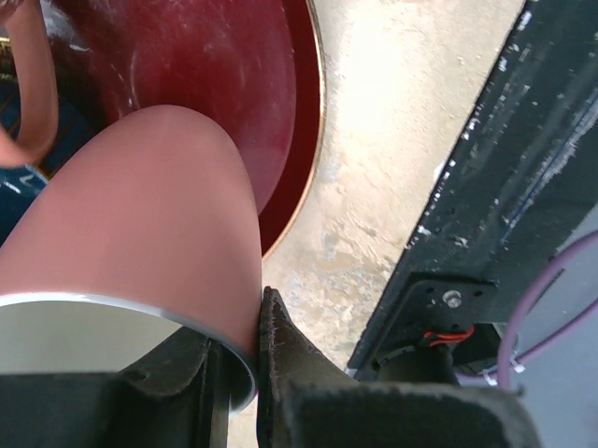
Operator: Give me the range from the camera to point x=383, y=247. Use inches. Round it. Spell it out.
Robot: eleven inches
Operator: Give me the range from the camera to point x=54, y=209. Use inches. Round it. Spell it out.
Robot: four inches
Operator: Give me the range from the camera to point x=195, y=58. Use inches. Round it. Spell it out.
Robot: seven inches
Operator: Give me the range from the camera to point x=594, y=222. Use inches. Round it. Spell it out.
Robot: eleven inches
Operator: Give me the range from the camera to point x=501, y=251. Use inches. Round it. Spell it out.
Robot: twelve inches
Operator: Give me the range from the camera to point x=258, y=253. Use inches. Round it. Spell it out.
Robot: five inches
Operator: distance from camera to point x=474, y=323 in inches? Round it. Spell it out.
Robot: fourteen inches
